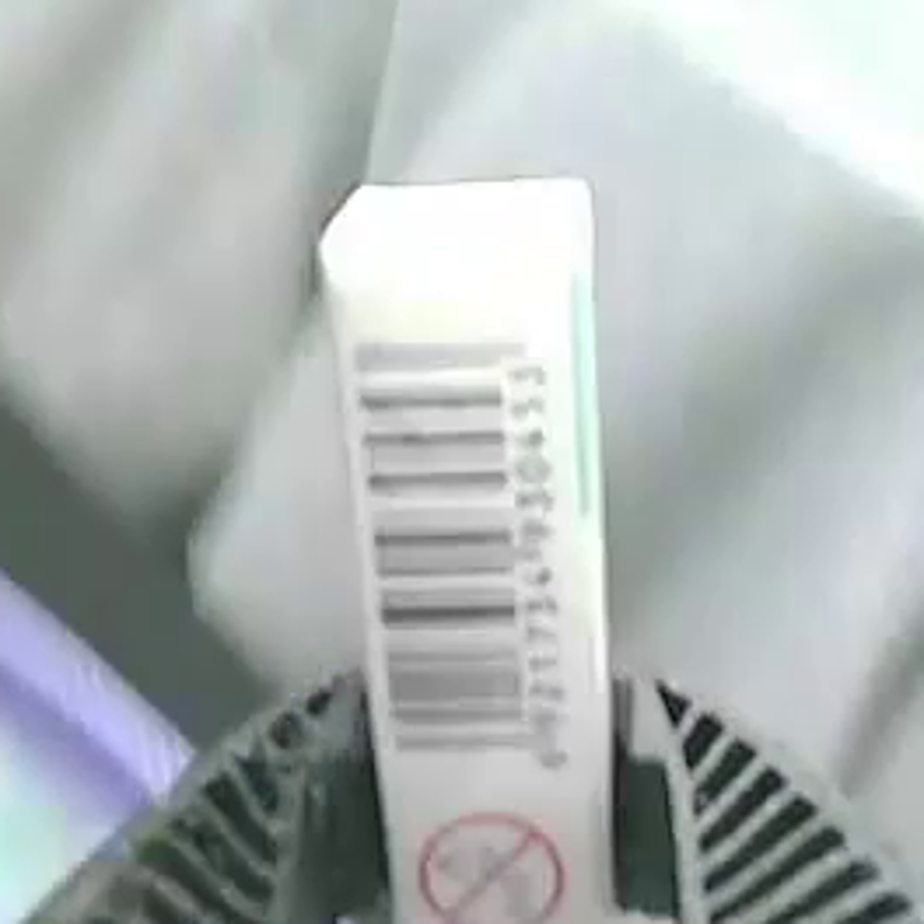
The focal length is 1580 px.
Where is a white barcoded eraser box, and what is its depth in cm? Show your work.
Position in the image: (460, 285)
Edges: (360, 589), (602, 580)
Size in the image = sqrt((602 - 360)**2 + (589 - 580)**2) = 242 px
Real size ~ 1.8 cm
Distance = focal length * real size / size in the image = 1580 * 1.8 / 242 = 11.8 cm
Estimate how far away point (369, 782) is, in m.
0.126
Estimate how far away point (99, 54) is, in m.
0.620
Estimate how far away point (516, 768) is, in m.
0.125
